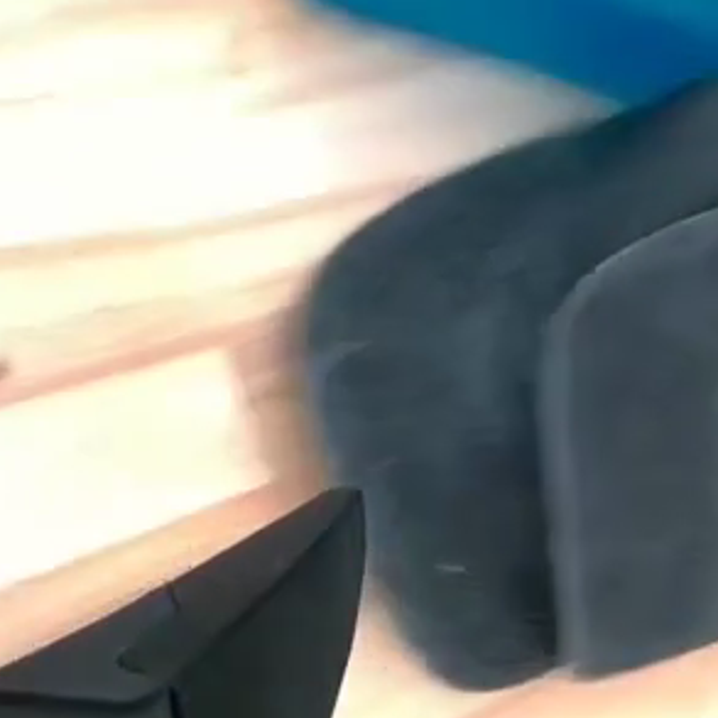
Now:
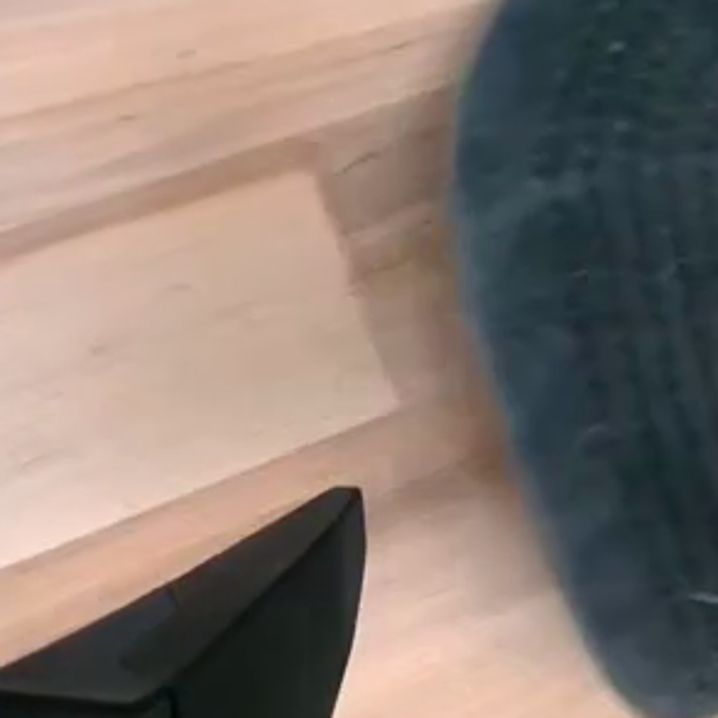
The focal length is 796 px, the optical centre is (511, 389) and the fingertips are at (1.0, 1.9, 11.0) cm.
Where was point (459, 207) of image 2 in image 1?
[305, 365]
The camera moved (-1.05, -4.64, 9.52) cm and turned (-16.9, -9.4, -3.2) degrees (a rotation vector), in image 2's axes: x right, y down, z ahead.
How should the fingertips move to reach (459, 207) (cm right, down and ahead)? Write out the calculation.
Match in image 1: (305, 365)
Lens distortion: small
Without the rotation = (305, 365) rotated by (16.9, 9.4, 3.2) degrees = (442, 116)
Shift in y = 116 - 207 = -91 px
Pixels from centre = 116 - 389 = -273 px
Depth = (focal length × move down - pixels from centre × move ahead) / shift = (796 × (-4.64) - (-273) × 9.52) / (-91) = (-3693.44 - (-2598.96)) / (-91) = -1094.48 / (-91) = 12.0 cm
Right of the camera = (x - centre x) × depth / focal length = (459 - 511) × 12.0 / 796 = -0.8 cm
Down from the camera = (y - centre y) × depth / focal length = (207 - 389) × 12.0 / 796 = -2.7 cm
Offset = (right, down, depth) - fingertips = (-0.8, -2.7, 12.0) - (1.0, 1.9, 11.0) = (-1.8, -4.6, 1.0) cm
Between the fingers? no
